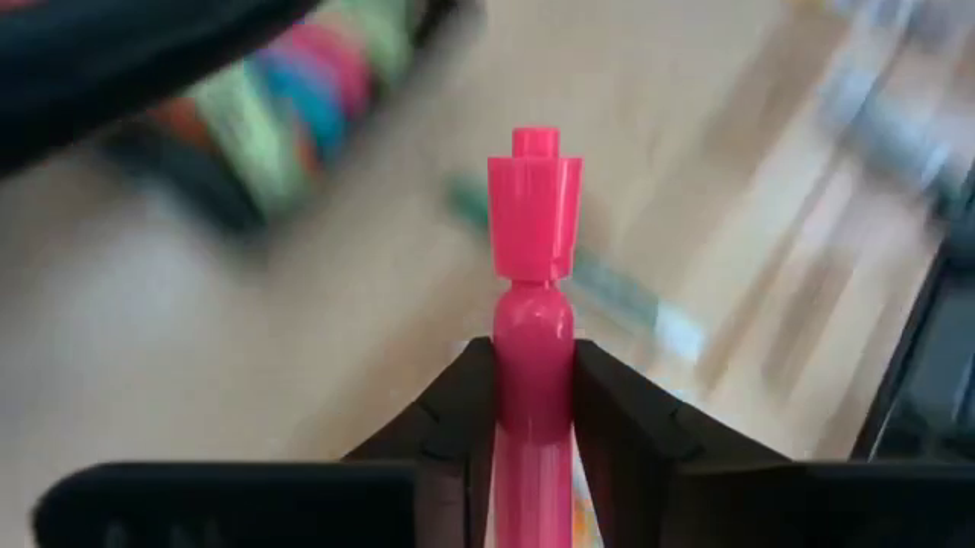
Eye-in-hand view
Estimate the camera's range to the pink marker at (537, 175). Answer in mm. No need to be exact.
Answer: 88mm.
The pink marker - up or down from the tool axis in the wrist image?
Answer: Up.
